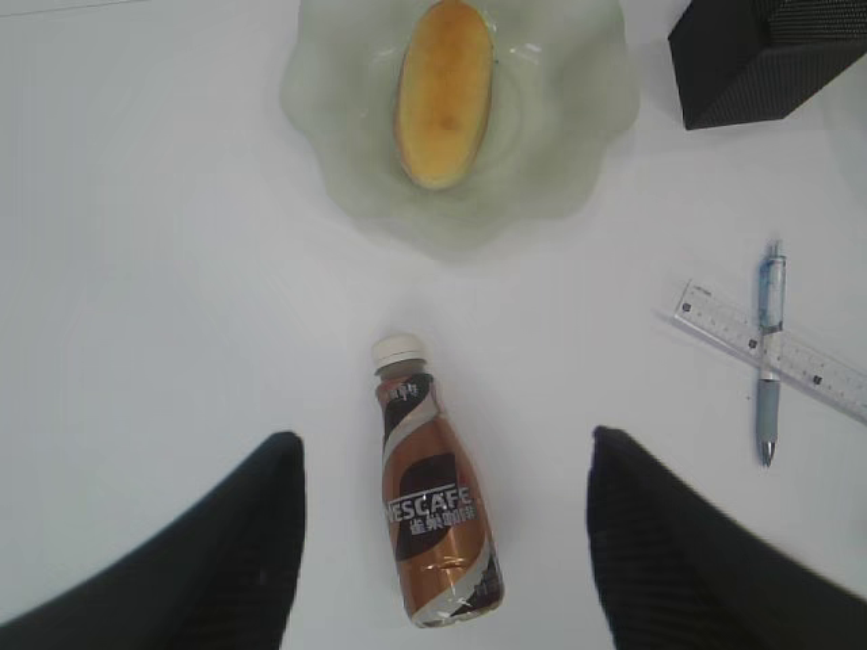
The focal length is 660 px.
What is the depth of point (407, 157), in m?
0.409
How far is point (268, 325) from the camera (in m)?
0.441
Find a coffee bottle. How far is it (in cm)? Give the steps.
Location: (434, 509)
Edges: (400, 337), (459, 620)
Size in pixels = sqrt((459 - 400)^2 + (620 - 337)^2) = 289 px
Real size: about 16.2 cm
Distance from the camera = focal length * real size / size in pixels = 660 * 16.2 / 289 = 37.0 cm
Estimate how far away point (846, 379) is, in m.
0.443
